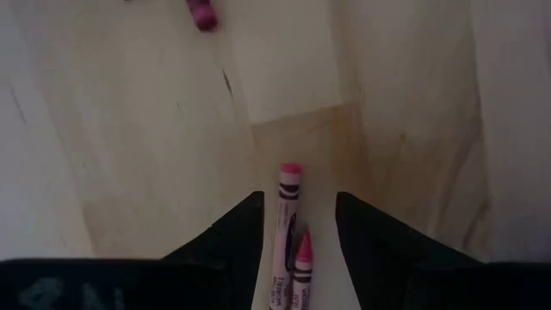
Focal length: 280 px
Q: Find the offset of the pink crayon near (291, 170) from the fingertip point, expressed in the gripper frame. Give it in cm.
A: left: 0.4 centimetres / up: 1.0 centimetres / forward: 1.1 centimetres
